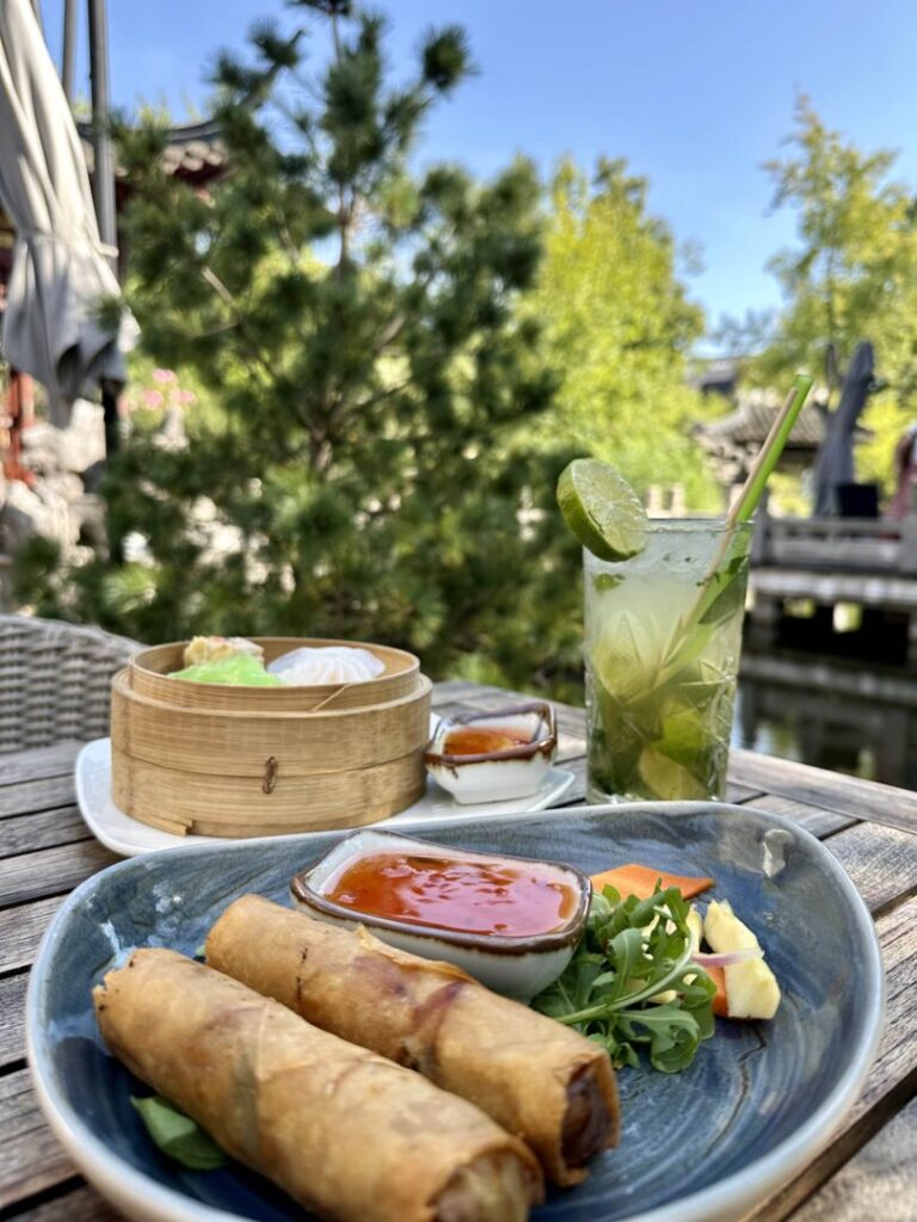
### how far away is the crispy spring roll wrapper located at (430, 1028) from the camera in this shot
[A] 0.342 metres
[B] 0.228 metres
[A] 0.342 metres

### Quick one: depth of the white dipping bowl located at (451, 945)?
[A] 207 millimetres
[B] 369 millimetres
[B] 369 millimetres

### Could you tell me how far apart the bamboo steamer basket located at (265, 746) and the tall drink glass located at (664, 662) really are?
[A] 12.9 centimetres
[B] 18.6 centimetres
[B] 18.6 centimetres

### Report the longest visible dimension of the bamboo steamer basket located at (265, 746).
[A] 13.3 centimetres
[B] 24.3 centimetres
[A] 13.3 centimetres

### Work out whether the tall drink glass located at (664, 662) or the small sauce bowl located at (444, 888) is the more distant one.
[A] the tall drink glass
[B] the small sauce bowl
[A] the tall drink glass

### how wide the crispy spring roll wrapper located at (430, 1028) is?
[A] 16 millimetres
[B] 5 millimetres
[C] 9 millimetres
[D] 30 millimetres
[D] 30 millimetres

